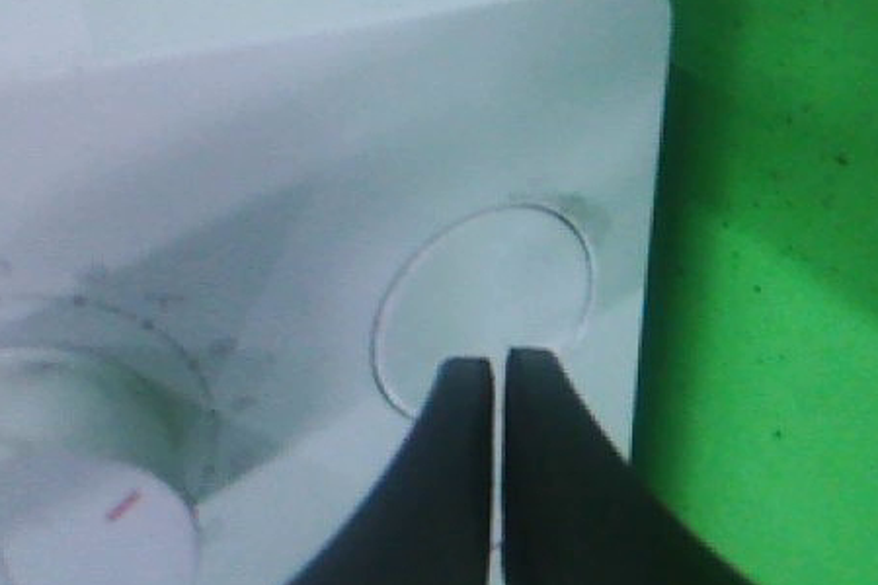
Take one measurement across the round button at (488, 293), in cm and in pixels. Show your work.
Actual size ≈ 3.3 cm
Edge pixels: (371, 350), (582, 249)
Size in pixels = √((582 - 371)² + (350 - 249)²) = 234 px
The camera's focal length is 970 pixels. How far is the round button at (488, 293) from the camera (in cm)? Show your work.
Distance from the camera = focal length · actual size / size in pixels = 970 · 3.3 / 234 = 13.7 cm
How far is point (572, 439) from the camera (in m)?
0.092
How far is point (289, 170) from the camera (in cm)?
11.3
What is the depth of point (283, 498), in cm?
13.2
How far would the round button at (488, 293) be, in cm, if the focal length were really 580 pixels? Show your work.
Distance from the camera = focal length · actual size / size in pixels = 580 · 3.3 / 234 = 8.2 cm
